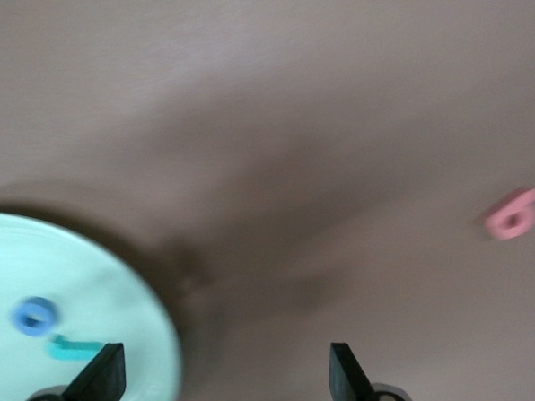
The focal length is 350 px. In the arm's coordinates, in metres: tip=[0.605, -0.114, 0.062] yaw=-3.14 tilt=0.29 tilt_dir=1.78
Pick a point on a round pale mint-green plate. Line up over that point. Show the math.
Round pale mint-green plate: pixel (17, 257)
Spot straight below the gripper: (228, 276)
Error right in the image ≈ -0.124 m
Error up in the image ≈ 0.024 m
Image right, in the arm's axes = (cos(yaw), sin(yaw)) = (cos(-3.14), sin(-3.14)) = (-1.000, -0.002)
Image up, in the arm's axes = (-sin(yaw), cos(yaw)) = (0.002, -1.000)
Move = error right · image right + error up · image up = -0.124 · (-1.000, -0.002) + 0.024 · (0.002, -1.000) = (0.124, -0.024) m
Goal = tip + move = (0.605, -0.114) + (0.124, -0.024) = (0.729, -0.138) m
Distance to move = √(0.124² + (-0.024)²) = 0.126 m
Lined up already (within 0.02 m)? 0.126 ≥ 0.02, so no
